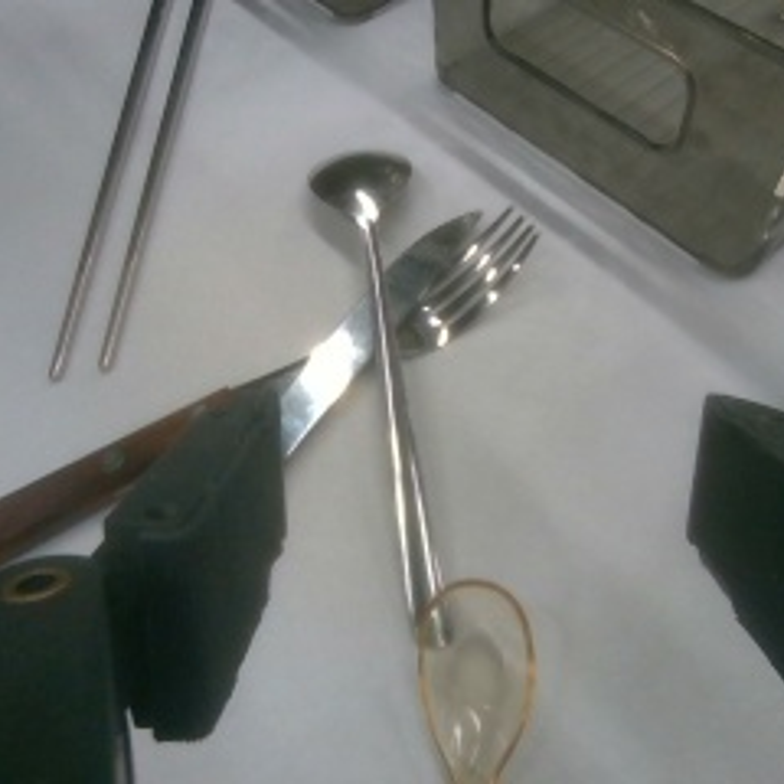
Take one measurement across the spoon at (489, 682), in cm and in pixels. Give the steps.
Physical size ~ 2.7 cm
Opposite edges: (419, 682), (534, 682)
Apparent size = 534 - 419 = 115 px
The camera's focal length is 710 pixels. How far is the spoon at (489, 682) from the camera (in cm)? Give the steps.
Distance from the camera = focal length * physical size / apparent size = 710 * 2.7 / 115 = 16.7 cm
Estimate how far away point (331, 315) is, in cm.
23.0
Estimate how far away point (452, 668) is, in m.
0.172
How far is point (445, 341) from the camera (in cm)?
22.2
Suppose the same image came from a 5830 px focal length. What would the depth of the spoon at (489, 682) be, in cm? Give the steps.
Distance from the camera = focal length * physical size / apparent size = 5830 * 2.7 / 115 = 136.9 cm
